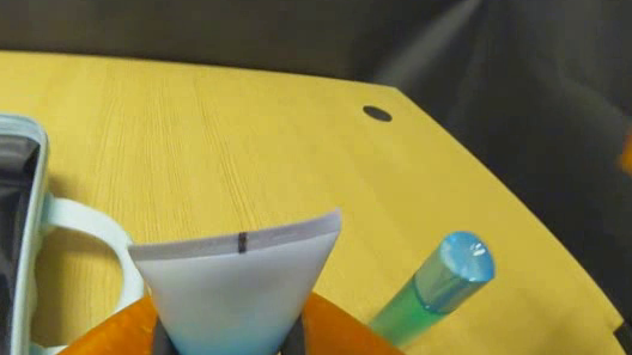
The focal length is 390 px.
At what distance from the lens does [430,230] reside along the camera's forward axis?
416mm

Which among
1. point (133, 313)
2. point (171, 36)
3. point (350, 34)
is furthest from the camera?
point (350, 34)

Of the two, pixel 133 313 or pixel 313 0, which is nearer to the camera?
pixel 133 313

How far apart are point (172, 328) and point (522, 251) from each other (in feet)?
1.502

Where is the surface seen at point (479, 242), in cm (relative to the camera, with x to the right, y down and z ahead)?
(8.8, 4.0, 19.0)

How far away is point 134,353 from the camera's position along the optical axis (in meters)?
0.087

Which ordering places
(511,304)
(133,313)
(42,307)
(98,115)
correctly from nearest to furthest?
(133,313) → (42,307) → (511,304) → (98,115)

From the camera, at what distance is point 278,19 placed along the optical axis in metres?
0.590

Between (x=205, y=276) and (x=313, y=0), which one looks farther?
(x=313, y=0)

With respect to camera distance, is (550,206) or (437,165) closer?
(437,165)

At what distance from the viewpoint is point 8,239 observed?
0.703 feet

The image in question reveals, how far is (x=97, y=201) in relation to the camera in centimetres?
29.4

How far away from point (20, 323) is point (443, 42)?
2.853ft

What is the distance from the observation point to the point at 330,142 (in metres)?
0.512

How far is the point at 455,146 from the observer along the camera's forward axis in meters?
0.639

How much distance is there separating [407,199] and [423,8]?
1.565ft

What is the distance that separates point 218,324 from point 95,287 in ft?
0.622

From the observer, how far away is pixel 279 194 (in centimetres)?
39.0

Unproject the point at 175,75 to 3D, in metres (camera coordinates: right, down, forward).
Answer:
(-0.215, -0.178, 0.542)

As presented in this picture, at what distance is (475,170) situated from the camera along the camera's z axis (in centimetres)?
58.2

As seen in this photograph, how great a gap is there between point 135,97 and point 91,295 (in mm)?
333

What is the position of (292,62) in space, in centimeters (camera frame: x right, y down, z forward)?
(-3.8, -23.7, 66.9)

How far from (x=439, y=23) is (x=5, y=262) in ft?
2.747
